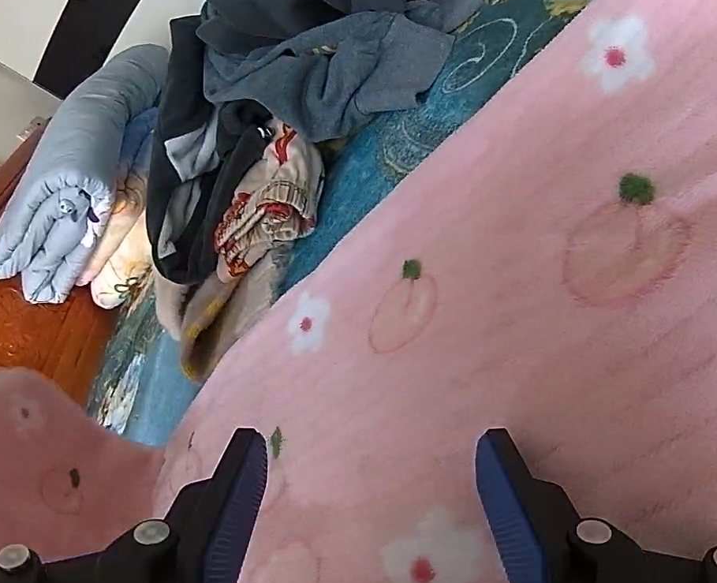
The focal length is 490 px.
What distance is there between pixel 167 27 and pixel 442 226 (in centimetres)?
183.5

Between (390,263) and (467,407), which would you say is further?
(390,263)

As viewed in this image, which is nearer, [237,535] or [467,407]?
[237,535]

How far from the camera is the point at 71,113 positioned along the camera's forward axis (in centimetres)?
93.3

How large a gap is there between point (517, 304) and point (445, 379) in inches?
1.34

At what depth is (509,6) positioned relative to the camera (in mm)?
313

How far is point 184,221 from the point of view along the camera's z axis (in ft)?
1.484

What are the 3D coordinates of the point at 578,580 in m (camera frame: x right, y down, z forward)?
(0.036, 0.047, 0.063)

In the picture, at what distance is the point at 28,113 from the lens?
156.6 cm

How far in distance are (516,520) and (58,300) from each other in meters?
1.313

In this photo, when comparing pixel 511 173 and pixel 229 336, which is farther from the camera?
pixel 229 336

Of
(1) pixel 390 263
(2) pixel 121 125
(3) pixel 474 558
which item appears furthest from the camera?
(2) pixel 121 125

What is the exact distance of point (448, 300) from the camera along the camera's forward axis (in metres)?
0.173

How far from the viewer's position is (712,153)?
10.4 cm

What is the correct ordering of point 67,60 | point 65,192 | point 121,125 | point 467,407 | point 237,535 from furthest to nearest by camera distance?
point 67,60 > point 121,125 > point 65,192 > point 467,407 > point 237,535

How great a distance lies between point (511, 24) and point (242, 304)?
31.8cm

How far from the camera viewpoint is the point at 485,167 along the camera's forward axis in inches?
7.24

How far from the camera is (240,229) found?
387 mm

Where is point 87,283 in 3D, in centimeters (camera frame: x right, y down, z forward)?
(-72.2, -2.9, 114.9)

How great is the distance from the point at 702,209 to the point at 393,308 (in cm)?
12.3

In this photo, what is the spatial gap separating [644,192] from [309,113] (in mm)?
312

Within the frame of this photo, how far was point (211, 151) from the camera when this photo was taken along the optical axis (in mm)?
456

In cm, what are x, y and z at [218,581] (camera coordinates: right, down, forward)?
(-2.5, 5.1, 7.2)
